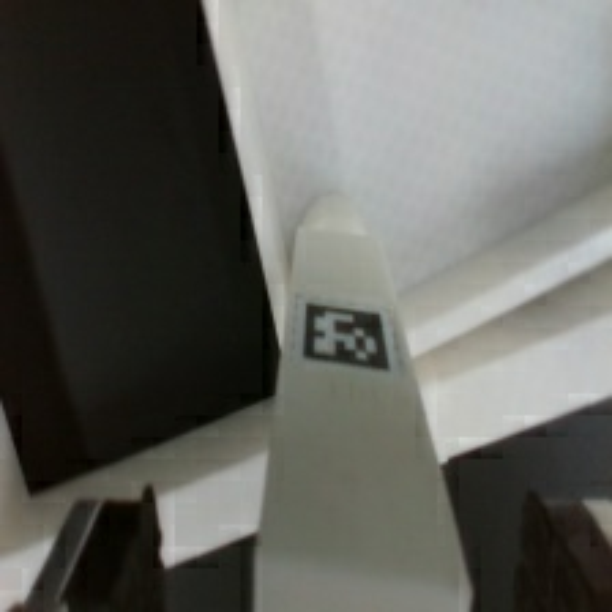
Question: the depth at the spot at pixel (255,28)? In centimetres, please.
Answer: 17.6 cm

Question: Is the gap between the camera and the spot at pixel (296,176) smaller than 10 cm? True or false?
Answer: false

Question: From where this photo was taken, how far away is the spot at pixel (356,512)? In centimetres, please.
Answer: 7.1 cm

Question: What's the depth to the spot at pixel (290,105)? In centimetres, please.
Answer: 18.2 cm

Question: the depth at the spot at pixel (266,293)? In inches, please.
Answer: 7.9 in

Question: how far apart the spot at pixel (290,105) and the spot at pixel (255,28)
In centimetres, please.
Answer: 2.2 cm

